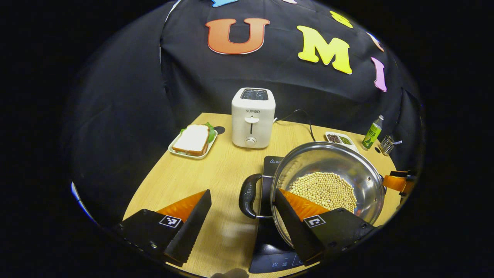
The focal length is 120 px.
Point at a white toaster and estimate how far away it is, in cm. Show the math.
Location: (252, 101)
Edges: (232, 117), (273, 117)
Apparent size = 273 - 232 = 41 px
Actual size ≈ 10.8 cm
Depth = focal length * actual size / apparent size = 120 * 10.8 / 41 = 31.6 cm
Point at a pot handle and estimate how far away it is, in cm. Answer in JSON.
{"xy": [244, 202], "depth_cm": 13.8}
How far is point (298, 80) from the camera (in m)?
0.48
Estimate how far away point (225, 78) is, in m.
0.50
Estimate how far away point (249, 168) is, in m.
0.31
